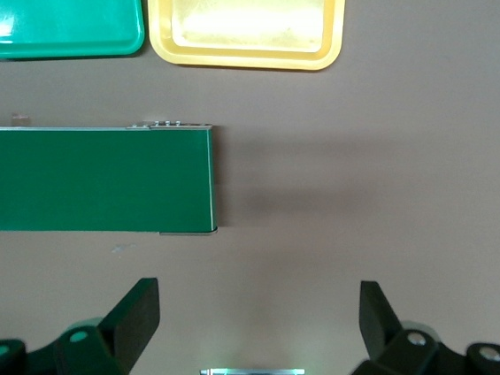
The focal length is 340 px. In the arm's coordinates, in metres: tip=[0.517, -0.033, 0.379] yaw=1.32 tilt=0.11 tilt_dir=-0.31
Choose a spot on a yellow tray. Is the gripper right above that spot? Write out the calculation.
Yellow tray: at (236, 8)
Spot straight below the gripper: (277, 148)
Offset right in the image ≈ -0.054 m
Offset up in the image ≈ 0.205 m
Image right, in the arm's axes = (cos(yaw), sin(yaw)) = (cos(1.32), sin(1.32)) = (0.248, 0.969)
Image up, in the arm's axes = (-sin(yaw), cos(yaw)) = (-0.969, 0.248)
Move = offset right * image right + offset up * image up = -0.054 * (0.248, 0.969) + 0.205 * (-0.969, 0.248) = (-0.212, -0.001) m
Target = tip + move = (0.517, -0.033) + (-0.212, -0.001) = (0.305, -0.034) m
Distance to move = sqrt((-0.212)^2 + (-0.001)^2) = 0.212 m
Lined up (within 0.02 m)? 0.212 >= 0.02, so no
